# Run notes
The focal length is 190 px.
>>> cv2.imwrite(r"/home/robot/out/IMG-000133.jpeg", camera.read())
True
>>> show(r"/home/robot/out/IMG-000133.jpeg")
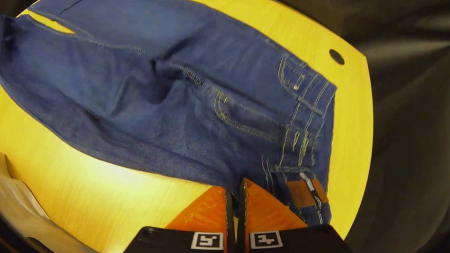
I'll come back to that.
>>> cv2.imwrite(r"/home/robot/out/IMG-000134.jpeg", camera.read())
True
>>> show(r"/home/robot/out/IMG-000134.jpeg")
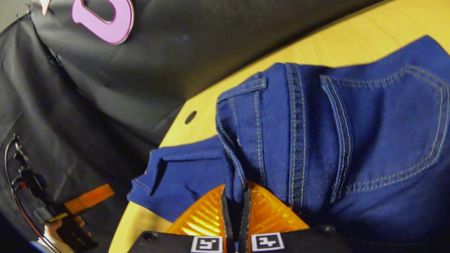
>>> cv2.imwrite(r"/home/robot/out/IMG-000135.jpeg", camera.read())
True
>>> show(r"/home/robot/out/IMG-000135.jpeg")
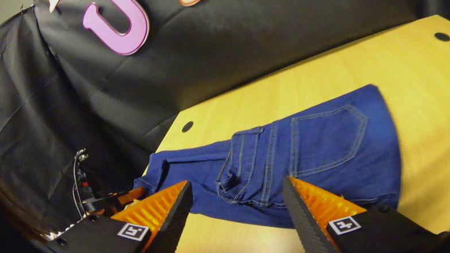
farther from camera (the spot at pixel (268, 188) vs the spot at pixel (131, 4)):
the spot at pixel (131, 4)
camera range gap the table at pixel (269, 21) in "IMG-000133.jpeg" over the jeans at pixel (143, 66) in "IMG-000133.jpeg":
114 millimeters
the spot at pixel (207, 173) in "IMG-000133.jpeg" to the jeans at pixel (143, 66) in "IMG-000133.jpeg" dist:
185 millimeters
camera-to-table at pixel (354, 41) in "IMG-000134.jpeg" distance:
235 millimeters
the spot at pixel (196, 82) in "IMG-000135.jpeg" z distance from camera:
625 millimeters
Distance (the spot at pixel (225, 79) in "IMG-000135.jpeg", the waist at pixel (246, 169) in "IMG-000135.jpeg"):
408 millimeters
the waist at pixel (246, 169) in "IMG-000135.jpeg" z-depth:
278 millimeters
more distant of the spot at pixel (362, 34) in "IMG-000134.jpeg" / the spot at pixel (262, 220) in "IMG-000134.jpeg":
the spot at pixel (362, 34) in "IMG-000134.jpeg"
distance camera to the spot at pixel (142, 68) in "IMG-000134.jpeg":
567 millimeters
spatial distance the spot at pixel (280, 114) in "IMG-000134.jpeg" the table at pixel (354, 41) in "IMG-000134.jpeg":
274 millimeters
